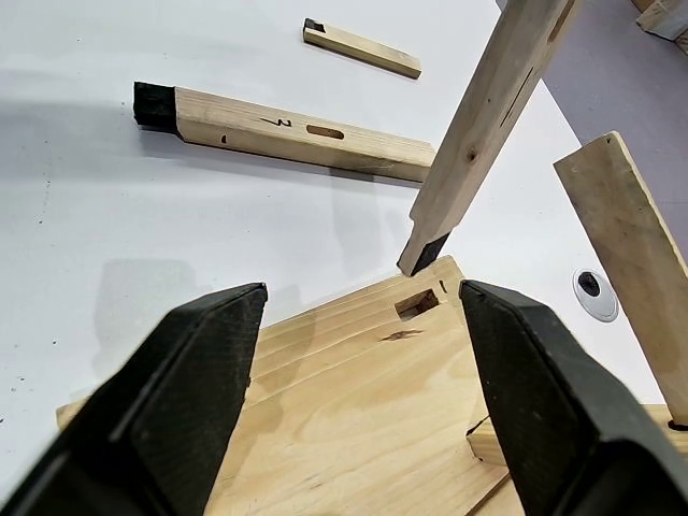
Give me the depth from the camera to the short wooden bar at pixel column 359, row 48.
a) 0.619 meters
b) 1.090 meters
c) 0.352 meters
c
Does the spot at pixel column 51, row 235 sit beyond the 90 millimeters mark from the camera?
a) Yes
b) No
a
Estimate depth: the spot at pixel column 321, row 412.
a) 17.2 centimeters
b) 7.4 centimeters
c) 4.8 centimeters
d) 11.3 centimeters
a
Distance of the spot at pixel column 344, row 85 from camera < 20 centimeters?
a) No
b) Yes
a
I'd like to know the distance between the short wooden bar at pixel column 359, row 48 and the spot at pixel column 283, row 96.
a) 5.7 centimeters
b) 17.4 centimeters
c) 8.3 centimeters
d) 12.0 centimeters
d
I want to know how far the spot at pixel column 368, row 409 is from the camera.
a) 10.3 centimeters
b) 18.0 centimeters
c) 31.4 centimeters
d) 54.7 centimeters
b
